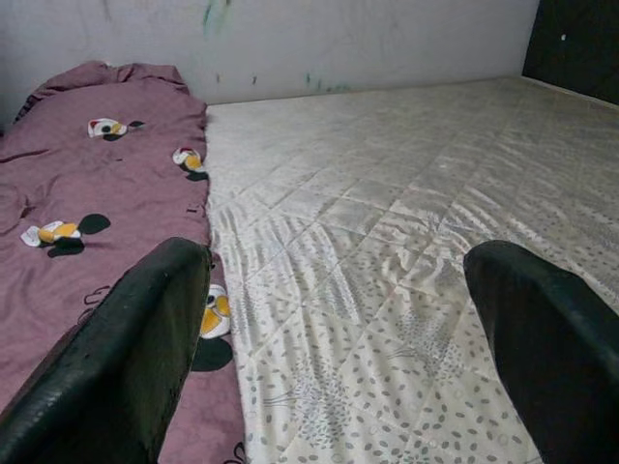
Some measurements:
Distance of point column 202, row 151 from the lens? roughly 36.9 in
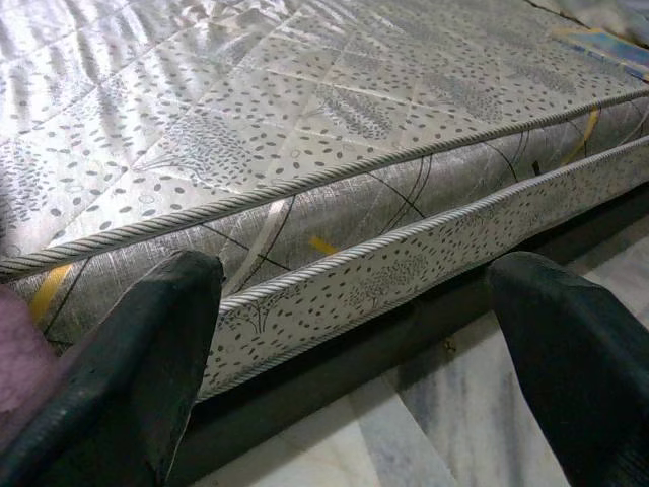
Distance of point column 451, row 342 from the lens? roughly 29.4 in
